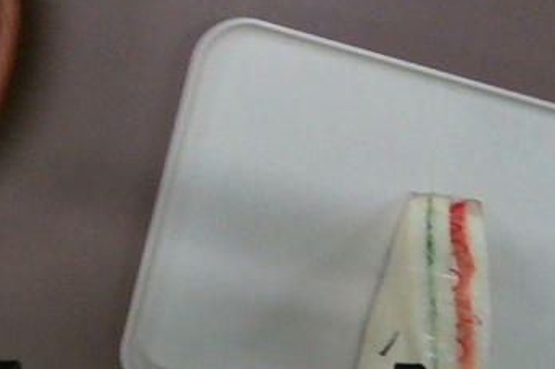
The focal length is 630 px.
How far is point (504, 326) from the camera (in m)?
0.430
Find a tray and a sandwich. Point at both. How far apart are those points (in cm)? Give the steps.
Tray: at (271, 179), depth ≈ 41.2 cm
Sandwich: at (434, 318), depth ≈ 36.6 cm
Difference in the image plane ≈ 12.4 cm
Depth difference = 41.2 - 36.6 = 4.6 cm
Distance = sqrt(difference in the image plane^2 + depth difference^2) = sqrt(12.4^2 + 4.6^2) = 13.2 cm
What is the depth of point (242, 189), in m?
0.414
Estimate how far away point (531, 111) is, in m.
0.404
